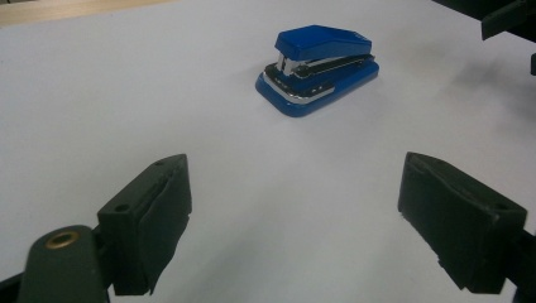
4 centimeters wide hole, the blue stapler at (x=326, y=65) pass or not
1: No
2: Yes
1
Say the depth of the blue stapler at (x=326, y=65).
1: 76.8 centimeters
2: 43.0 centimeters
3: 24.1 centimeters
3
